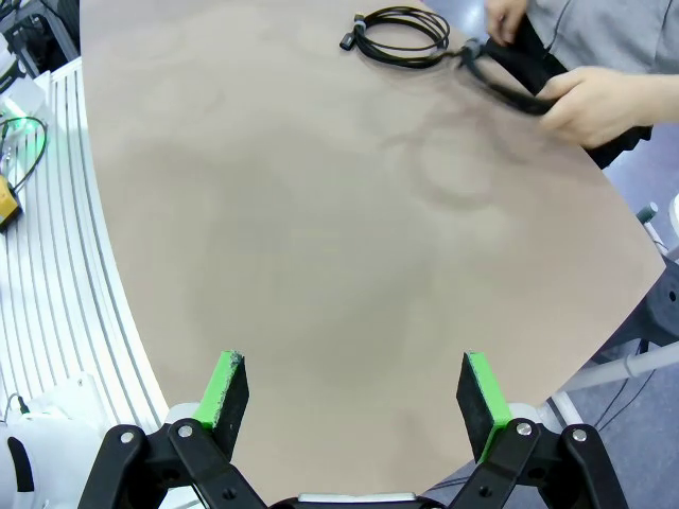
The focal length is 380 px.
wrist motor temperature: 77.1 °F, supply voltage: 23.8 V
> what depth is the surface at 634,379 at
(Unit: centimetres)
approximately 116.9 centimeters
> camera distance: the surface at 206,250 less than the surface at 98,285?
yes
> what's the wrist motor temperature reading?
77.1 °F
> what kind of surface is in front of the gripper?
it's a plain, flat tan or light brown tabletop.
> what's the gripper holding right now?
nothing, it's empty
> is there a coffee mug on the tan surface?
no, there's no mug on it.
